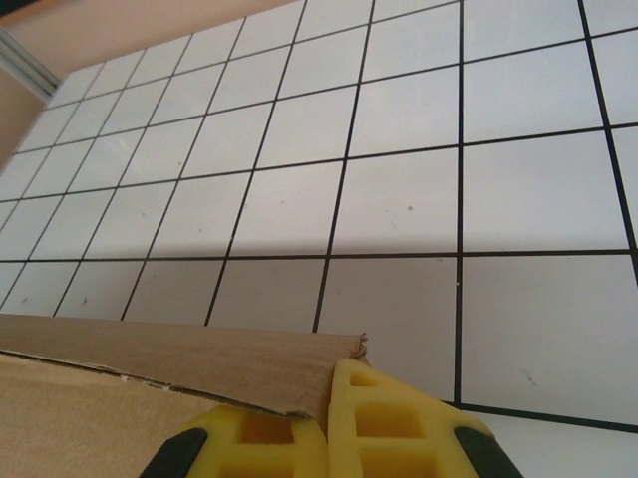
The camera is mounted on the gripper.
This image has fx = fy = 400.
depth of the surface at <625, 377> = 21 cm
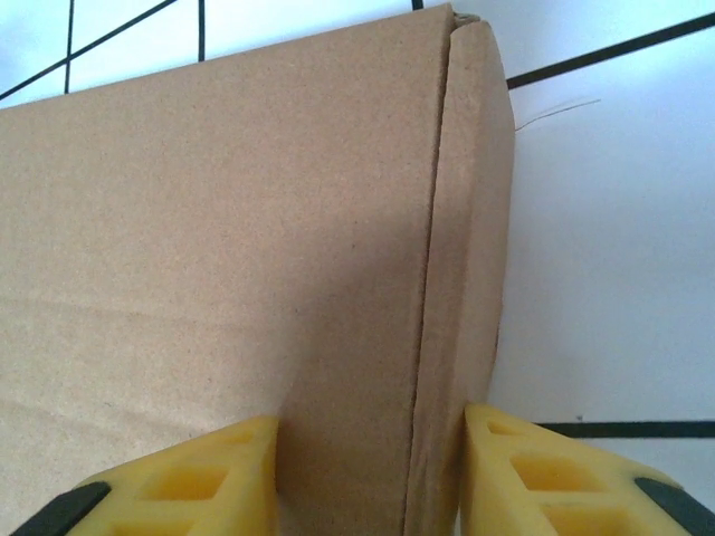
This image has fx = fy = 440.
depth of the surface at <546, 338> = 12 cm
